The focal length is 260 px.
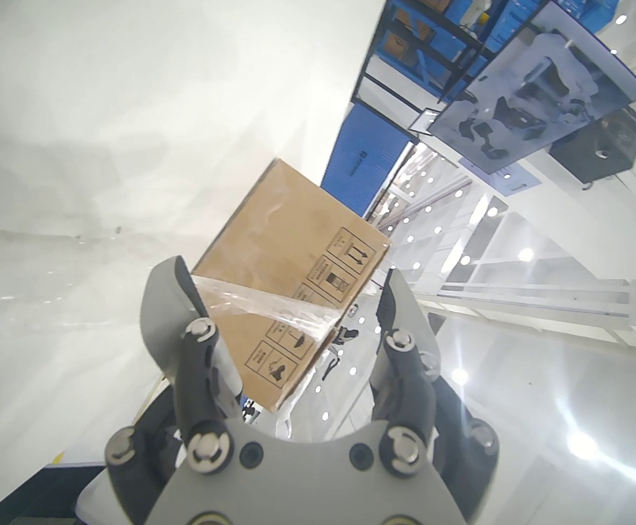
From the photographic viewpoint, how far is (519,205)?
11.542 feet

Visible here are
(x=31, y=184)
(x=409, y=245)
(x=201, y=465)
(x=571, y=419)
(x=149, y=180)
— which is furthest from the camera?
(x=409, y=245)

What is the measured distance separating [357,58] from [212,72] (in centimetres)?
29.8

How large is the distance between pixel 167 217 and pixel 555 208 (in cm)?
435.5

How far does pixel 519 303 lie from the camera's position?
4.459 meters

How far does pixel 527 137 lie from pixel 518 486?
4.642 m

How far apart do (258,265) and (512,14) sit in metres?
3.251

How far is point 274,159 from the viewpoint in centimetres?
28.4

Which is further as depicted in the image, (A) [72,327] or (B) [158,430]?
(A) [72,327]

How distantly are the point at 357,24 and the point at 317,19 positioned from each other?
0.112 meters

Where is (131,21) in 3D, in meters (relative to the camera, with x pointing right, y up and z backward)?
(-0.055, 0.072, -0.070)

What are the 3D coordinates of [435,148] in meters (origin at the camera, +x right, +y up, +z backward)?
(1.478, 1.426, -3.284)

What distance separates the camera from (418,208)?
20.385 ft

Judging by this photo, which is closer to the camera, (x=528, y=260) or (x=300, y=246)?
(x=300, y=246)

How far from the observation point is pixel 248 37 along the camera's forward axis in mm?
126

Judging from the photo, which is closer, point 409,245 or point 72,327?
point 72,327

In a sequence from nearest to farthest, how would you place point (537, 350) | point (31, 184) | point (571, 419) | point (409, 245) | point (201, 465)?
point (201, 465) < point (31, 184) < point (571, 419) < point (537, 350) < point (409, 245)

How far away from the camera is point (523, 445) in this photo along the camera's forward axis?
3.600 meters

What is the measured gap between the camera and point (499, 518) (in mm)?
3283

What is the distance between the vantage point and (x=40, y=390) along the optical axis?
13.5cm

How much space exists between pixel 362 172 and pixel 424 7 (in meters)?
1.819

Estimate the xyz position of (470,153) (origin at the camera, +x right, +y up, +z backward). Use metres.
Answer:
(1.607, 1.141, -2.745)

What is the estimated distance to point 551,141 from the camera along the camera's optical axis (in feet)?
6.826
